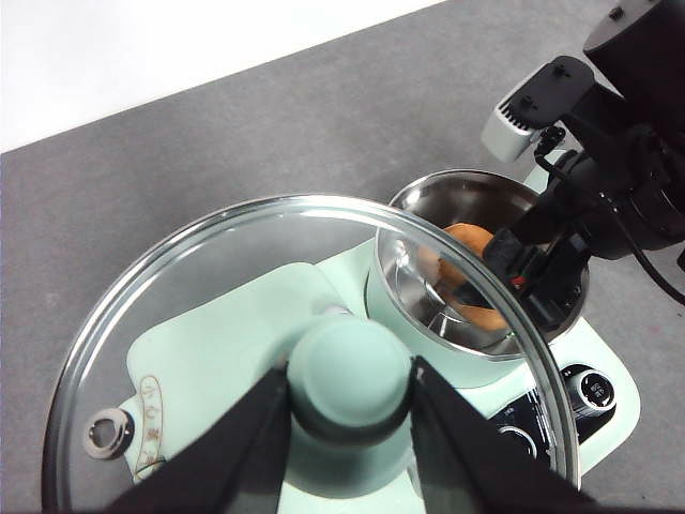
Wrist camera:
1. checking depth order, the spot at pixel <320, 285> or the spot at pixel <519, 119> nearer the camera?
spot at pixel <519, 119>
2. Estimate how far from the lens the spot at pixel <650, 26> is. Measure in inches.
8.0
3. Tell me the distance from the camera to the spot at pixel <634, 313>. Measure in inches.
19.8
